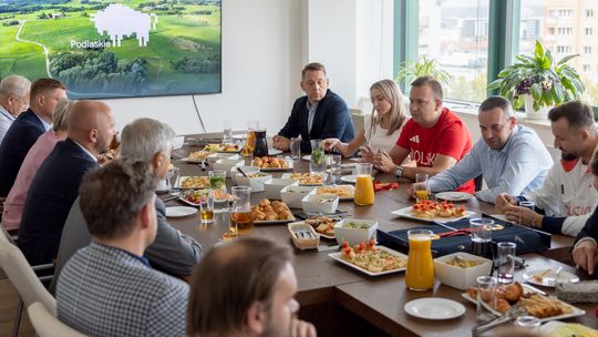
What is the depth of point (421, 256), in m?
2.518
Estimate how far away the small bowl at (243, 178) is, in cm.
441.4
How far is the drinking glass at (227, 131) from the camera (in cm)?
577.7
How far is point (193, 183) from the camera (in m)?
4.332
